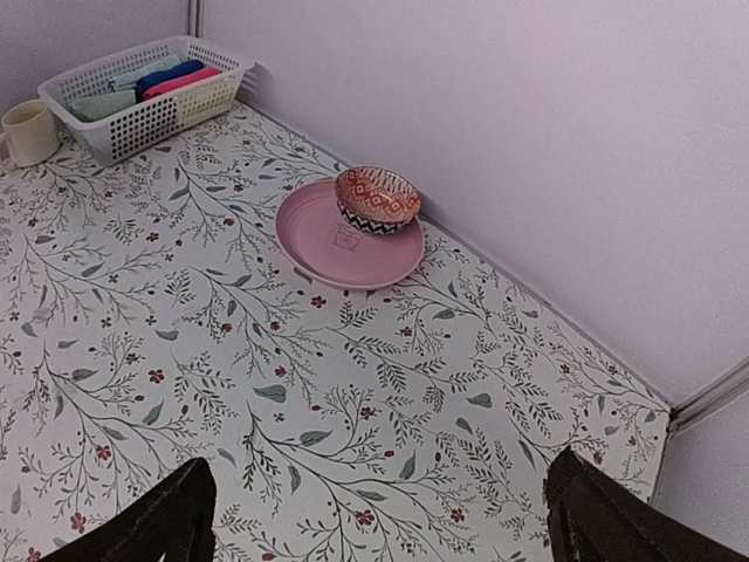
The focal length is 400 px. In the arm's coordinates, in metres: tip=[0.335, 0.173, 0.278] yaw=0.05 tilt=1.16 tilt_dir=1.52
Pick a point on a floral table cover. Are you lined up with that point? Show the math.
Floral table cover: at (389, 424)
Going straight down, the gripper lands at: (310, 539)
Error right in the image ≈ 0.072 m
Error up in the image ≈ 0.118 m
Image right, in the arm's axes = (cos(yaw), sin(yaw)) = (cos(0.05), sin(0.05)) = (0.999, 0.050)
Image up, in the arm's axes = (-sin(yaw), cos(yaw)) = (-0.050, 0.999)
Move = error right * image right + error up * image up = 0.072 * (0.999, 0.050) + 0.118 * (-0.050, 0.999) = (0.066, 0.121) m
New position = tip + move = (0.335, 0.173) + (0.066, 0.121) = (0.401, 0.294) m
Distance to move = sqrt(0.066^2 + 0.121^2) = 0.138 m
Lined up (within 0.02 m)? 0.138 >= 0.02, so no
